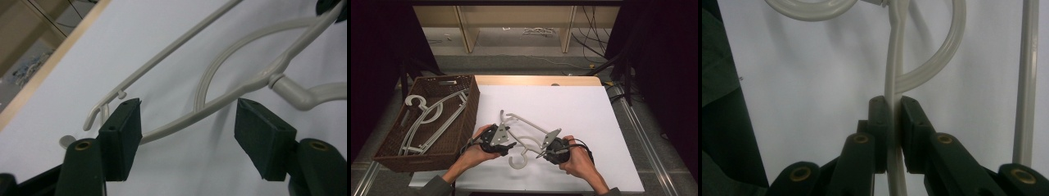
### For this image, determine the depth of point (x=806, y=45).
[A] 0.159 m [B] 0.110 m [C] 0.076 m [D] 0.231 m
A

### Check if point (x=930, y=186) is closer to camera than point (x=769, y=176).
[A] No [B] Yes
B

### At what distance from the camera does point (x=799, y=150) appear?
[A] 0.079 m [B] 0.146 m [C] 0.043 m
B

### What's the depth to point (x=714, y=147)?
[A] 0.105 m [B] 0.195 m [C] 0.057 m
B

